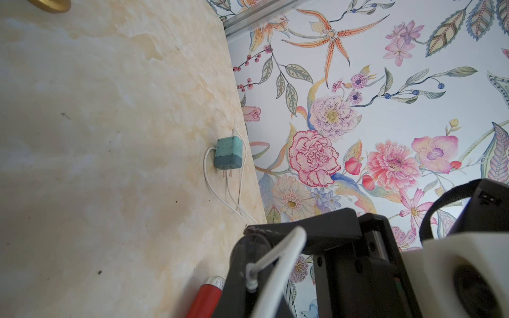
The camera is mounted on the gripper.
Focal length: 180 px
**Should the end effector go left or right so it's aligned with the teal adapter near column 228, row 152?**
left

**fingertips to the teal adapter near column 228, row 152, forward component along the approach axis only? Measure in cm. Round it.**
19

